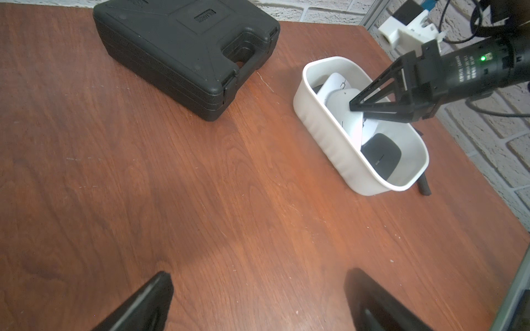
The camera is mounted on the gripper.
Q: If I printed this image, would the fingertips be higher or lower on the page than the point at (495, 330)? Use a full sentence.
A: The fingertips are higher in the image.
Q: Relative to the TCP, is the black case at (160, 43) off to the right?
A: no
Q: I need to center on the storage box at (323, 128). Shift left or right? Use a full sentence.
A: Horizontally, the storage box at (323, 128) is offset from the gripper to the right.
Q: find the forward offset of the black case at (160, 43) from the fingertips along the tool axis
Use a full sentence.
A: Looking down the gripper's axis, the fingertips are behind the black case at (160, 43) by 0.221 m.
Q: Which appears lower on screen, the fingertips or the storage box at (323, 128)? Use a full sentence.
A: In the photo, the fingertips appear lower than the storage box at (323, 128).
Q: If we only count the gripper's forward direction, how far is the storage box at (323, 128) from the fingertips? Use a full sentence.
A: The fingertips would draw level with the storage box at (323, 128) after a forward move of 0.243 m.
